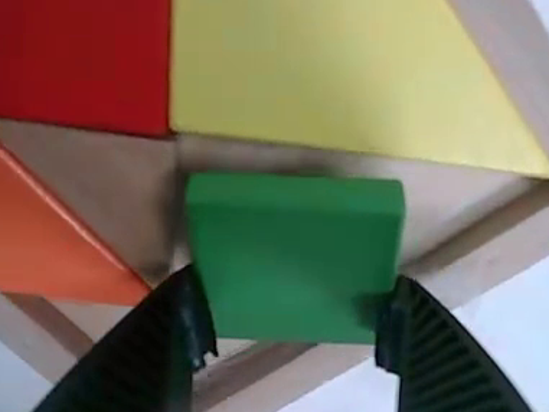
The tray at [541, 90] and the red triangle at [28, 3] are 0.090 m apart.
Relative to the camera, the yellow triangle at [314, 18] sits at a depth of 0.112 m.
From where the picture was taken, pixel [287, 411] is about 0.158 m away.
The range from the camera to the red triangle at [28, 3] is 0.112 m.
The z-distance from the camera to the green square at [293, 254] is 0.120 m.
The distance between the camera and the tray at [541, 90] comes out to 0.115 m.
